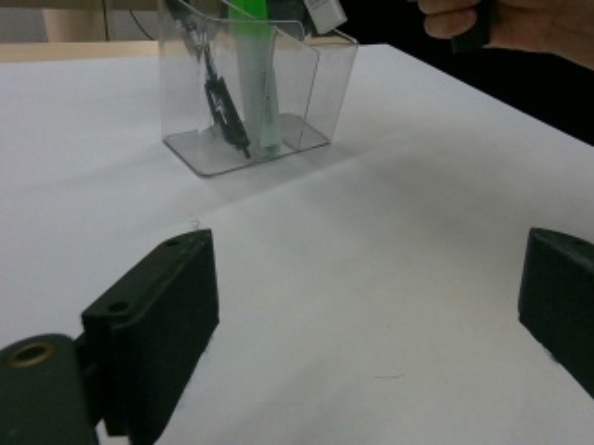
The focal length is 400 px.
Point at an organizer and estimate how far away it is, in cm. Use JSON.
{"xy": [255, 75], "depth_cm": 24.4}
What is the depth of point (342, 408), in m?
0.168
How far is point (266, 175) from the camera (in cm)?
28.8
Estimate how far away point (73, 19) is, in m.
1.576
